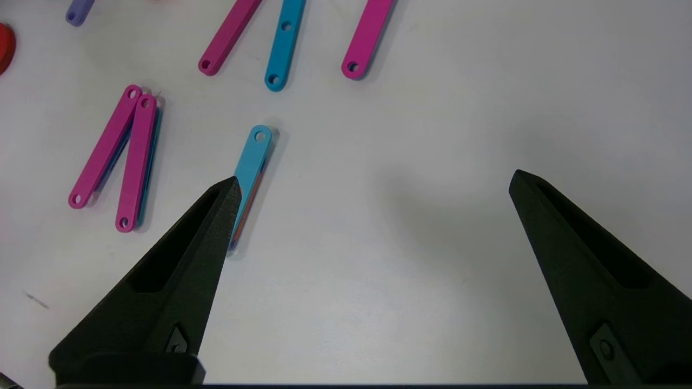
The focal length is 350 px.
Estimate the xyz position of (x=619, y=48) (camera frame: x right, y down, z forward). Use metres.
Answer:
(0.197, -0.109, 0.253)

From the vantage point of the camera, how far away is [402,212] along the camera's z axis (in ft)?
0.884

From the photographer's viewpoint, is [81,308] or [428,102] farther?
[81,308]

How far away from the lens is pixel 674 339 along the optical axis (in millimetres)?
67

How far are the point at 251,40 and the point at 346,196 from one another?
0.176m

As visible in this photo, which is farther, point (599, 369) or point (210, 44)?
point (210, 44)

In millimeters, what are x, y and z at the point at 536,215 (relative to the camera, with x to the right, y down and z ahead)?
(58, 5, 108)

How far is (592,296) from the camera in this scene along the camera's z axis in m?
0.082

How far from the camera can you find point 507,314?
0.793 ft

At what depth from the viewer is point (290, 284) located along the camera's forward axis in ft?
0.919

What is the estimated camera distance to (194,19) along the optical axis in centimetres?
34.4

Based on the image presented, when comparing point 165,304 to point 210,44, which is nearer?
point 165,304

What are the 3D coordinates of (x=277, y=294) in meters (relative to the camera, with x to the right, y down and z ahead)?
(-0.057, 0.077, 0.281)

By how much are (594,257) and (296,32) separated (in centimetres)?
29.9

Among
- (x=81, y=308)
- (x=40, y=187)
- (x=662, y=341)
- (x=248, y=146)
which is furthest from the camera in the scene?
(x=40, y=187)

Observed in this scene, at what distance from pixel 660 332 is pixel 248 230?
10.65 inches

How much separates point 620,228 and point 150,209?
375mm

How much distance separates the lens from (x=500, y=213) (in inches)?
9.98

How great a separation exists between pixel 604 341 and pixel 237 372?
27.0cm

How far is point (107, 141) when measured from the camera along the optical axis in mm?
329

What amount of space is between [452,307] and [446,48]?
0.201m

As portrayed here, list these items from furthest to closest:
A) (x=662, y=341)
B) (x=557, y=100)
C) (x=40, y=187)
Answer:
(x=40, y=187) > (x=557, y=100) > (x=662, y=341)

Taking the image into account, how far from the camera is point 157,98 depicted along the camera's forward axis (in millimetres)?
339
